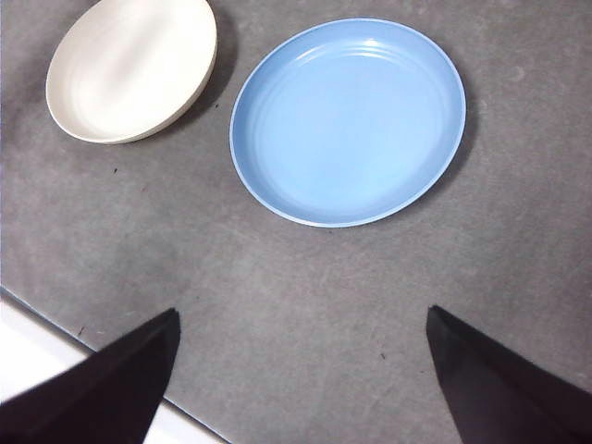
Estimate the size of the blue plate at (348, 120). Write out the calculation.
Real span ≈ 19.7 cm
Edge pixels: (231, 122), (463, 122)
Span in pixels = 463 - 231 = 232 px
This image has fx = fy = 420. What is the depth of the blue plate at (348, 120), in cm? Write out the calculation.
Depth = focal length × real span / span in pixels = 420 × 19.7 / 232 = 35.7 cm
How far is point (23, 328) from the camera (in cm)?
39.0
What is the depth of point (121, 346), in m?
0.10
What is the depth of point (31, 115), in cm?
48.5
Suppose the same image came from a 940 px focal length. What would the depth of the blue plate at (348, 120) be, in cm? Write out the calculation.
Depth = focal length × real span / span in pixels = 940 × 19.7 / 232 = 79.8 cm
